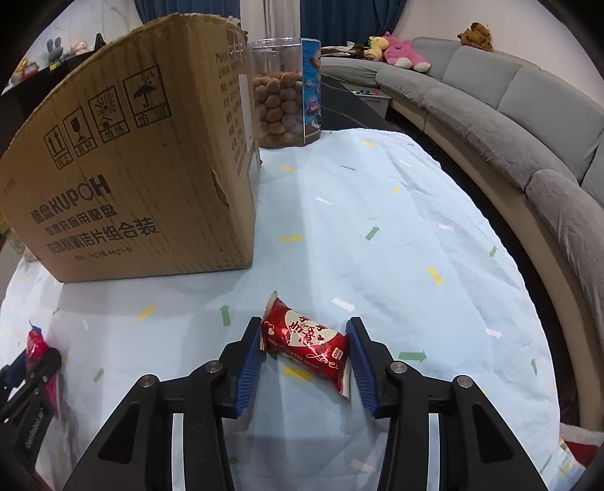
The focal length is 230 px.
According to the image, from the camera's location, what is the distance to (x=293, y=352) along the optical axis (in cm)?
10.2

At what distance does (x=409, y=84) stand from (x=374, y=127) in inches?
40.38

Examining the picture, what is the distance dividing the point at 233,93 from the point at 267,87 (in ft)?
0.47

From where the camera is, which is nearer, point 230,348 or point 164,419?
point 164,419

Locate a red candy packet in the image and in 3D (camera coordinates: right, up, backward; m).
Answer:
(305,340), at (0.000, -0.036, -0.101)

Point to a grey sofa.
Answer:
(509, 110)

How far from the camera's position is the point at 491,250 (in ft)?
0.49

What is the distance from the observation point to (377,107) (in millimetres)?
1251

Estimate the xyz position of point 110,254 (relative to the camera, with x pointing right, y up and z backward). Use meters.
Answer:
(-0.137, 0.004, -0.121)

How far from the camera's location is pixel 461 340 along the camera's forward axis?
114 mm

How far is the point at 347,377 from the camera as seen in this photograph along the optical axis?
0.10m

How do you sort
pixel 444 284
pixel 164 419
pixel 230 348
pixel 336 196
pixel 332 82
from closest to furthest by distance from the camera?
pixel 164 419 < pixel 230 348 < pixel 444 284 < pixel 336 196 < pixel 332 82

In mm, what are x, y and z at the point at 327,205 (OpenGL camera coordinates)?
(18, 46, -191)

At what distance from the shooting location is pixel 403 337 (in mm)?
119

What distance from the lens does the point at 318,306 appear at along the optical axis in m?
0.14

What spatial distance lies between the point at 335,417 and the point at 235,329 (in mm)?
74

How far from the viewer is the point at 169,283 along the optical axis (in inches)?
5.79

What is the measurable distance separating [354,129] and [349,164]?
0.12 m

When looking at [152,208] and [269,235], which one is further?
[269,235]
